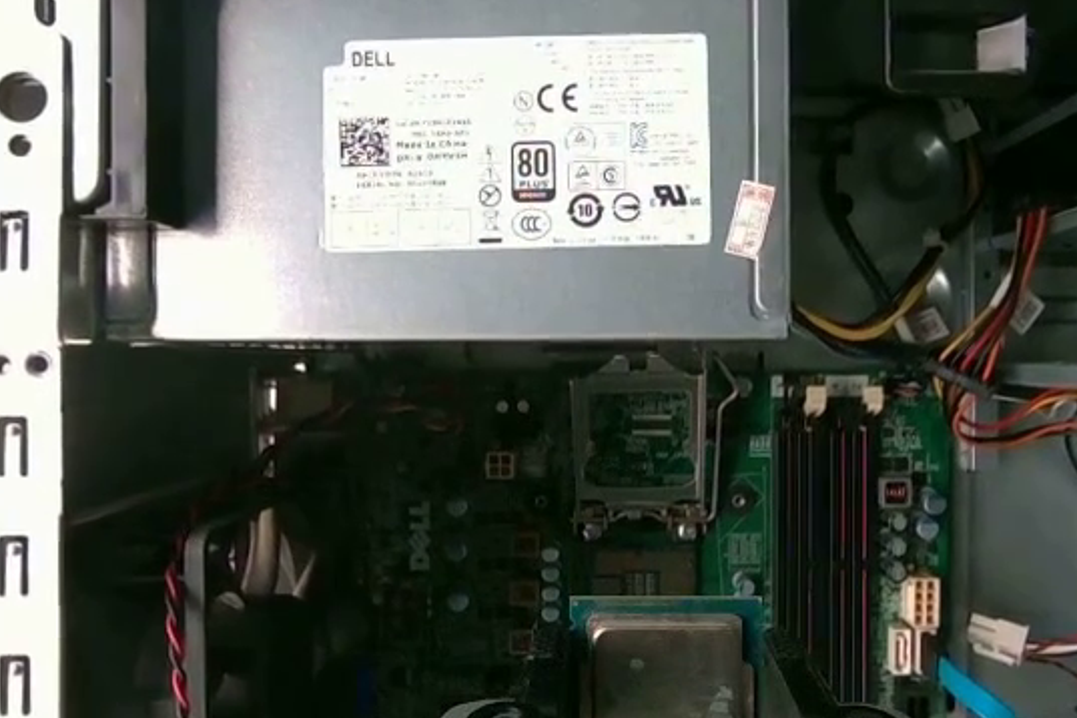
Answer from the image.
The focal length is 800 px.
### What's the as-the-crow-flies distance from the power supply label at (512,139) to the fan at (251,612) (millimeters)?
I'd say 134 millimeters.

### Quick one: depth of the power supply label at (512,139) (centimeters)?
15.9 centimeters, roughly.

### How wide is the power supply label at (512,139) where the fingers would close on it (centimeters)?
Probably around 4.2 centimeters.

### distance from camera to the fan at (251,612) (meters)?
The depth is 0.197 meters.

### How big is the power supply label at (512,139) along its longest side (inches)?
3.0 inches or so.

